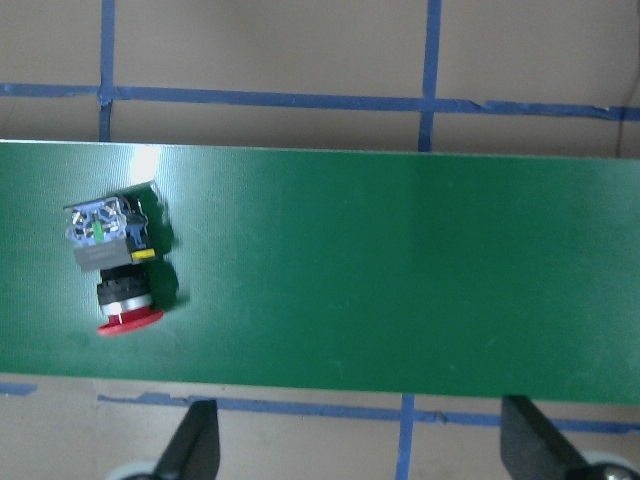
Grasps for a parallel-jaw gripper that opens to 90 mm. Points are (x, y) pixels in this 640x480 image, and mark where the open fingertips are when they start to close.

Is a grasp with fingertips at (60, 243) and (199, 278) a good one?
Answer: No

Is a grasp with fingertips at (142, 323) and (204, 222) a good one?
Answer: No

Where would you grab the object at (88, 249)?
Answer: [[76, 287], [168, 217]]

